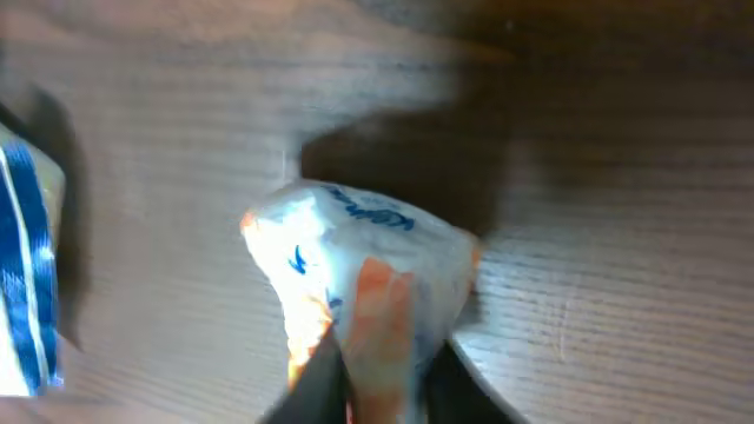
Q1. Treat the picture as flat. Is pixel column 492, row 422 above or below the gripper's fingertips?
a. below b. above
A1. a

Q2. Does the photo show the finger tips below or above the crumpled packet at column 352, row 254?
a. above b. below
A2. b

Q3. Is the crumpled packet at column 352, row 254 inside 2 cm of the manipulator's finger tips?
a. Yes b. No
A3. b

